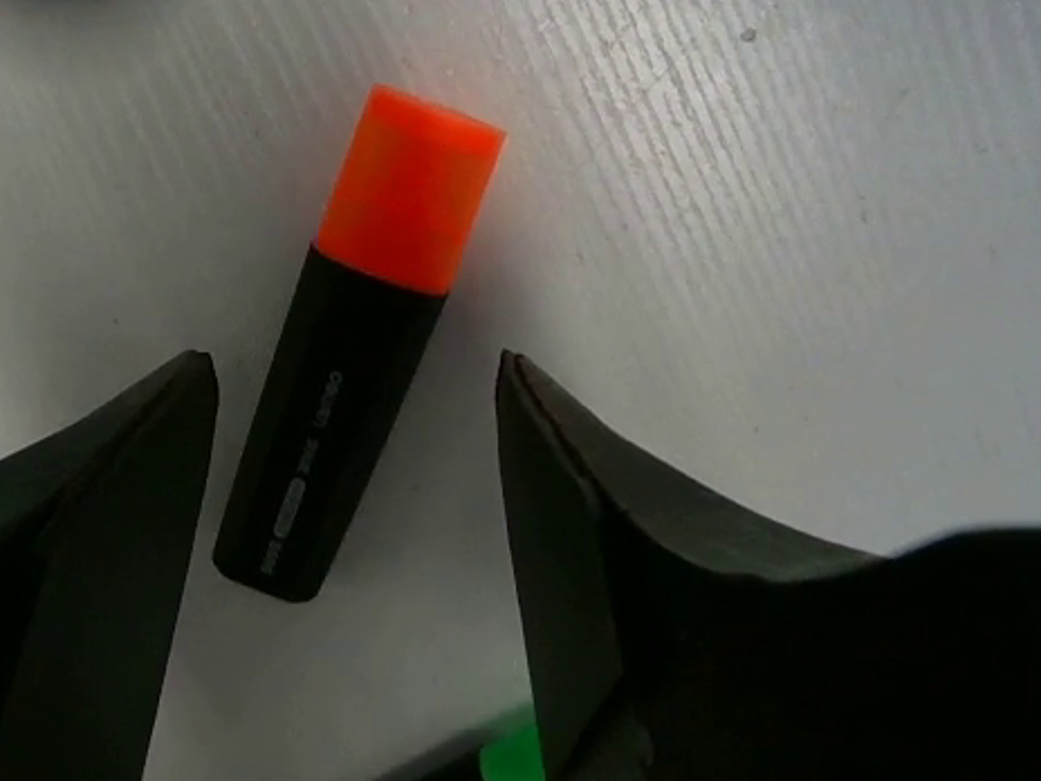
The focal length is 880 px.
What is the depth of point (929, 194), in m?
0.163
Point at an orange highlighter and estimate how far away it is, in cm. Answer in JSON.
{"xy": [382, 263], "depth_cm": 15.9}
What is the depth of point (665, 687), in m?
0.063
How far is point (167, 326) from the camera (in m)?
0.183
